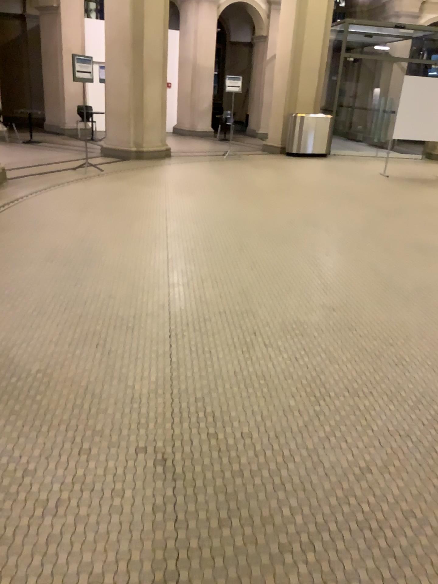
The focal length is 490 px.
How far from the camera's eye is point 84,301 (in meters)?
3.48

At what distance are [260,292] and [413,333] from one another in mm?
1153

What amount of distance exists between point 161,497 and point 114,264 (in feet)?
8.62

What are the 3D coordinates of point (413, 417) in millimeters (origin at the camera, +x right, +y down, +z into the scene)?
(968, 656, 2430)

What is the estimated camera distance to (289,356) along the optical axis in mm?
2939

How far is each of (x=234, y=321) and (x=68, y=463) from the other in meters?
1.60

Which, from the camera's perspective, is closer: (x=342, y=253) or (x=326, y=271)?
(x=326, y=271)

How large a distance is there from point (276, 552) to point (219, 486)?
1.13 ft

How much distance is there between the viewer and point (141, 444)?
212 centimetres

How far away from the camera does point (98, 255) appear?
4.38m

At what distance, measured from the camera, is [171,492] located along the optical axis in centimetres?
188

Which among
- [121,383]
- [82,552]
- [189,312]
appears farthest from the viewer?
[189,312]

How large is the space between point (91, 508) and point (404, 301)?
114 inches

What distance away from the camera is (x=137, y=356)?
2.83 meters

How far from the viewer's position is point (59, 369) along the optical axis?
2.63 meters

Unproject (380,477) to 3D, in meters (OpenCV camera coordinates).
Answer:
(0.68, 0.80, 2.04)

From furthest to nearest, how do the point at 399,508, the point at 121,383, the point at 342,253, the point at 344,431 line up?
the point at 342,253 → the point at 121,383 → the point at 344,431 → the point at 399,508

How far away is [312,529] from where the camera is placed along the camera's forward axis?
1763mm

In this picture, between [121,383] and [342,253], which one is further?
[342,253]

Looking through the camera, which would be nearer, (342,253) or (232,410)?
(232,410)

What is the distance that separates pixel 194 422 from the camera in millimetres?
2295

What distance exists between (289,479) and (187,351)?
1.12m

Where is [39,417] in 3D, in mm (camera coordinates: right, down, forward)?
(-824, 606, 2246)
